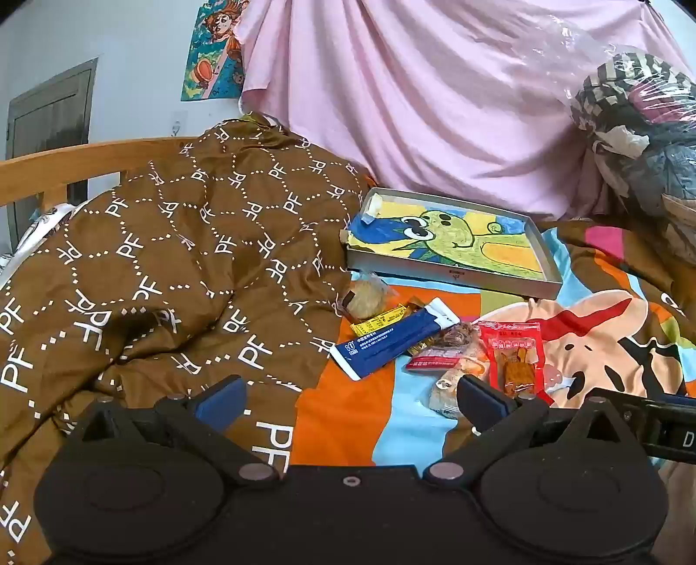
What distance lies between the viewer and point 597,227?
1.769 feet

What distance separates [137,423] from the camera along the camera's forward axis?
7.2 centimetres

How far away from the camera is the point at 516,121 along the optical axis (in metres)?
0.65

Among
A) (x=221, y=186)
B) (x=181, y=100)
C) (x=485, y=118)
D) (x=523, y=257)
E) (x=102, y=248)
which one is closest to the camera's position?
(x=102, y=248)

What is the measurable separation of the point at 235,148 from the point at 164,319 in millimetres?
413

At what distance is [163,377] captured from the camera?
0.720 feet

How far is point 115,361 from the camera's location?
0.20 meters

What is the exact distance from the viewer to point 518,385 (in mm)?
302

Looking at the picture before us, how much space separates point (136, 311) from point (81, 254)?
0.421 feet

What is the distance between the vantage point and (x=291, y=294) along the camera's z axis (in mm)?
411

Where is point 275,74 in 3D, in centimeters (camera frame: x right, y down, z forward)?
(-18.9, -55.7, 64.7)

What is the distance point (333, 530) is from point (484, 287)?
48.4cm

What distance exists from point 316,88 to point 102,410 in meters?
0.78

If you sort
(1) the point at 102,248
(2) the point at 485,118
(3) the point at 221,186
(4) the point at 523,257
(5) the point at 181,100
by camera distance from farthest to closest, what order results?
(5) the point at 181,100, (2) the point at 485,118, (4) the point at 523,257, (3) the point at 221,186, (1) the point at 102,248

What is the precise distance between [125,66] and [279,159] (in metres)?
0.86

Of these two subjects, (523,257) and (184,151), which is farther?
(523,257)

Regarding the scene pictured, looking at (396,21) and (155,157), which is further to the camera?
(396,21)

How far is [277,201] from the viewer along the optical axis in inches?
19.79

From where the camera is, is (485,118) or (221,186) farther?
(485,118)

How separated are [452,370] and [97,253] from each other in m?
0.39

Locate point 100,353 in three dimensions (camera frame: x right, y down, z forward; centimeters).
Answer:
(-18.0, 3.8, 18.0)

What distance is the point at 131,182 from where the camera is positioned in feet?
1.16

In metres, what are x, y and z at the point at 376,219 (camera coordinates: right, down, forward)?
(0.048, -0.158, 0.626)
